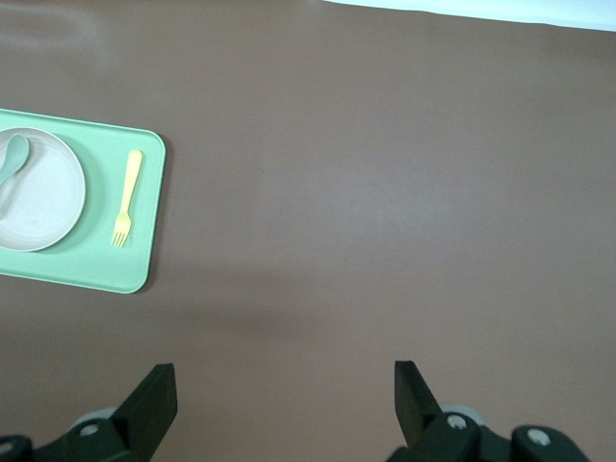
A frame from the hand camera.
The distance between the lens and point (448,16) is 59.7 cm.
The picture puts point (210,246) at a depth of 60.4 cm.
The picture puts point (365,129) at a depth of 60.0 cm.
Point (388,156) sits 59.9 cm from the camera.
From point (210,246) to point (234,414) it is 27.5 cm.
